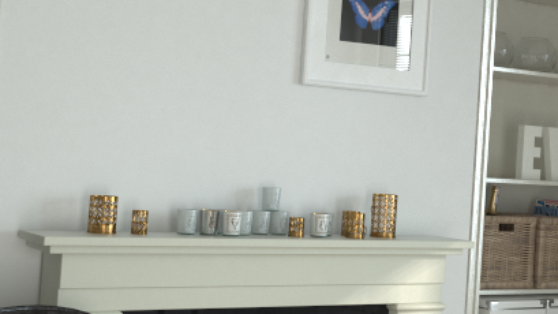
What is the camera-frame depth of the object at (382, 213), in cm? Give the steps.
Edge pixels: (384, 193), (382, 238)
Real size across the view ≈ 14.9 cm
Size in pixels = √((384 − 382)² + (238 − 193)²) = 45 px
Focal length ≈ 1210 px
Depth = focal length × real size / size in pixels = 1210 × 14.9 / 45 = 400.6 cm
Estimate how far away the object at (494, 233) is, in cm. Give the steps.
Edge pixels: (495, 184), (495, 282)
Real size across the view ≈ 37.7 cm
Size in pixels = 282 − 184 = 98 px
Depth = focal length × real size / size in pixels = 1210 × 37.7 / 98 = 465.5 cm
